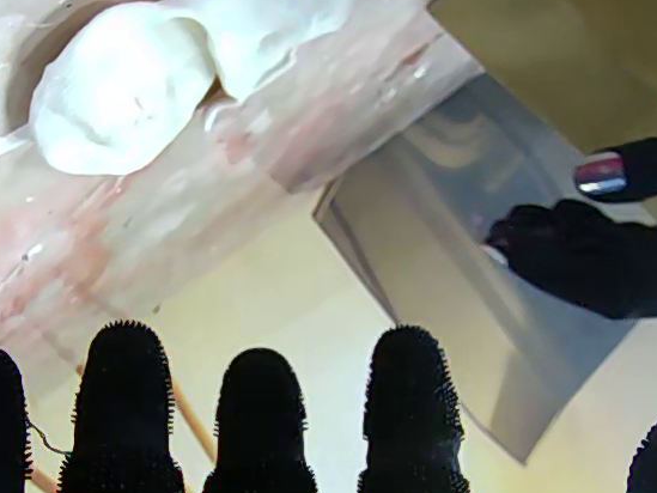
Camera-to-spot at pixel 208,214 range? roughly 46.1 cm
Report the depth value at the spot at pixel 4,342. roughly 35.0 cm
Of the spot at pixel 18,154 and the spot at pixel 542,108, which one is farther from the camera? the spot at pixel 542,108
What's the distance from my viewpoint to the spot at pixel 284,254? roughly 70.3 cm
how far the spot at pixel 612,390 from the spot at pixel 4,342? roughly 76.5 cm
